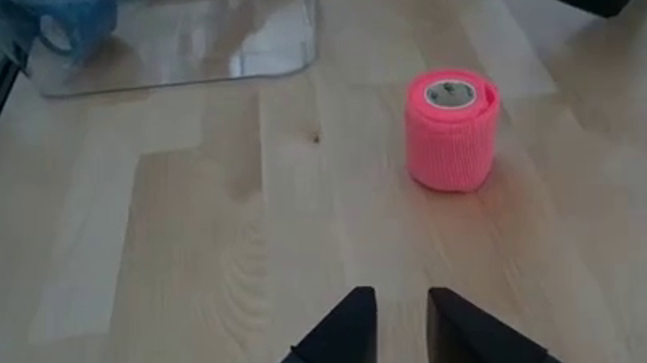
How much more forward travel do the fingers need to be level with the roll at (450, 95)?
20.9 centimeters
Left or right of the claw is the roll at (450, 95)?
right
